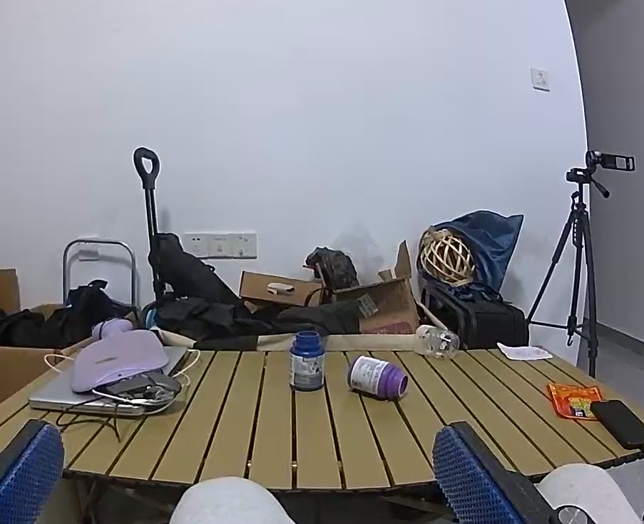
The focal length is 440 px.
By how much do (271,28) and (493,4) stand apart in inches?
37.65

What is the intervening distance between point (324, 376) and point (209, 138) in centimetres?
99.0

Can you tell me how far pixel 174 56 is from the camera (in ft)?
4.690

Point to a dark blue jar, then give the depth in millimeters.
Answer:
[307, 362], 761 millimeters

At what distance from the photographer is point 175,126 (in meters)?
1.454

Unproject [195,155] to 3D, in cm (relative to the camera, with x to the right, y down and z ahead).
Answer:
(-43.6, -38.2, 147.1)

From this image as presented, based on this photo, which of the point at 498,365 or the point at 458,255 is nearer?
the point at 498,365

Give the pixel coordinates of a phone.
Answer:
(622, 420)

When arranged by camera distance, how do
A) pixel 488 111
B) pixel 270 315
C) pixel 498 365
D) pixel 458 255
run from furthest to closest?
pixel 488 111
pixel 458 255
pixel 270 315
pixel 498 365

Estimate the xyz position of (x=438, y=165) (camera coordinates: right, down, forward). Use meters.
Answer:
(0.436, -0.352, 1.555)

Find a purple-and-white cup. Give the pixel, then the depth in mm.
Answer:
[376,376], 717 mm

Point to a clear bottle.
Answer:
[437, 340]

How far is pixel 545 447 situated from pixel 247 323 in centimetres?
78.2

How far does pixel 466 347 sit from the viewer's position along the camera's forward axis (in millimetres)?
1041

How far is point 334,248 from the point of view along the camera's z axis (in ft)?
4.876

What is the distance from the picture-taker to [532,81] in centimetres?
158.0

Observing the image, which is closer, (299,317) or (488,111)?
(299,317)

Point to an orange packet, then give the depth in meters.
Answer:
(575,399), 0.696 meters

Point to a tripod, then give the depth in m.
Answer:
(578,263), 1.378 m

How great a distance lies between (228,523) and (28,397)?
548 millimetres

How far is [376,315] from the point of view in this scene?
46.59 inches

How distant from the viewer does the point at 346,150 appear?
151.9 cm

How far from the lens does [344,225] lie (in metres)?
1.538
